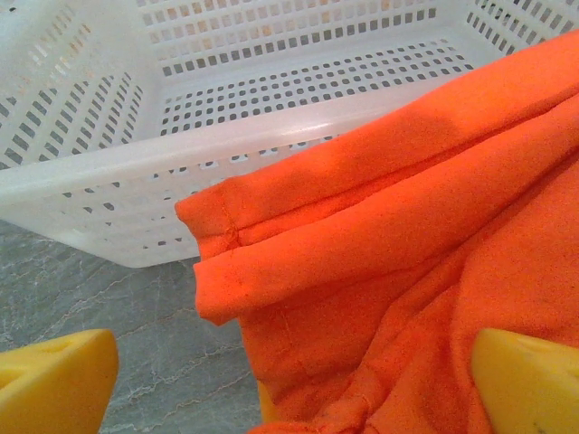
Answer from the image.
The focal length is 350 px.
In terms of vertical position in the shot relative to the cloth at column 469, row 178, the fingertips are further down.
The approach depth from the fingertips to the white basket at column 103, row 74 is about 20.4 cm.
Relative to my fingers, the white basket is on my left.
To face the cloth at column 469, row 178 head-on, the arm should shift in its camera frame up.
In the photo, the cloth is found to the right of the gripper.
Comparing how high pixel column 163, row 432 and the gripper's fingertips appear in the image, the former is lower.
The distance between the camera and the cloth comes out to 9.5 cm.
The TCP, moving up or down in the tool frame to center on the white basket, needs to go 5.2 cm up.
